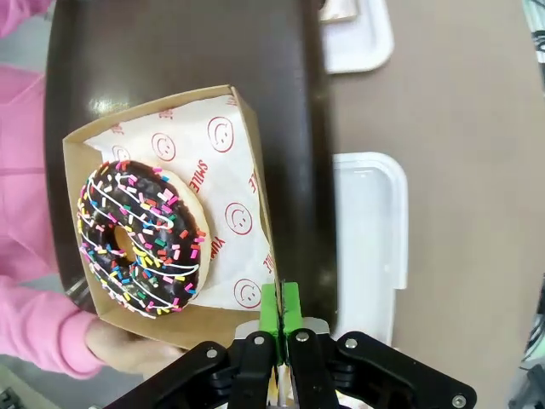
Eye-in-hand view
(1) What's the camera depth reading for point [123, 85]? A rough figure will do.
Solution: 0.23 m
(2) So how far away from us is the paper box at [234, 221] in this picture? A rough figure will do.
Solution: 0.18 m
(3) What's the depth of the sprinkle donut at [143, 239] in this frame? A rough figure will do.
Solution: 0.16 m
(4) Could you estimate how far point [458, 273] is from the camera? A rough figure will do.
Solution: 0.38 m
(5) Depth estimate for point [483, 298], please. A rough figure will do.
Solution: 0.37 m
(6) What's the range from the camera to point [497, 152]? A rough figure will do.
Solution: 0.34 m
(7) Which has the lower depth value, point [108, 272] or point [444, 338]?
Solution: point [108, 272]
(8) How far back from the lens is point [454, 154]? A rough figure will do.
Solution: 0.36 m
